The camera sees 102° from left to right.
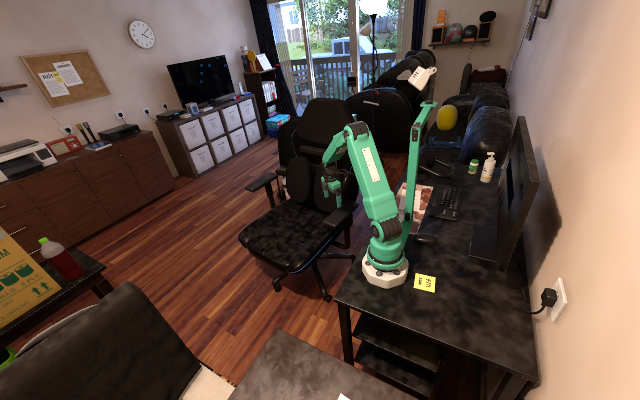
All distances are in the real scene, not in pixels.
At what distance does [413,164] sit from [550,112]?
703 mm

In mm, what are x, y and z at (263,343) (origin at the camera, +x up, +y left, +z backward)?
(-876, 345, -1600)

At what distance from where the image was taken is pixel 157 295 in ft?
6.57

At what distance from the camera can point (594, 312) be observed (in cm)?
52.7

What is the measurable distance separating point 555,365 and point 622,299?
29.6 centimetres

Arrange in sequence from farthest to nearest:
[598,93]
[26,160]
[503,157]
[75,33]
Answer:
1. [75,33]
2. [26,160]
3. [503,157]
4. [598,93]

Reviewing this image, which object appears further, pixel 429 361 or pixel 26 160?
pixel 26 160

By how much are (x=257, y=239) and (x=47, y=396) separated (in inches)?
41.55

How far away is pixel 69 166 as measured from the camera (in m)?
2.42

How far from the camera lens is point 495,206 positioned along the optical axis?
1.29m

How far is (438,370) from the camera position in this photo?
959 mm

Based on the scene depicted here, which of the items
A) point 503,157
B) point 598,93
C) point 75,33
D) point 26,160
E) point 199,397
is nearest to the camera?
point 598,93

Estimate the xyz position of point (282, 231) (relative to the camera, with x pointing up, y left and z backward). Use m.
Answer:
(-0.205, 0.244, -1.703)

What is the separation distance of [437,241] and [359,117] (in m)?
2.74

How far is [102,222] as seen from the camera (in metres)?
2.73

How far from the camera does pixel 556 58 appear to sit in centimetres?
120.7

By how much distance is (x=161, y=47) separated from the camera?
3.32 m

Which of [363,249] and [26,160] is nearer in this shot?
[363,249]

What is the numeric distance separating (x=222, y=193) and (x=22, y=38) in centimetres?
217.1

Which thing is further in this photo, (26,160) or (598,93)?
(26,160)

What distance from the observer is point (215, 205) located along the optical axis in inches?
118.64

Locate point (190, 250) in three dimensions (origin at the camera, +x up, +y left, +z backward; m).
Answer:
(-0.463, 1.187, -2.401)

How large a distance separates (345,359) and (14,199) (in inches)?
113.95
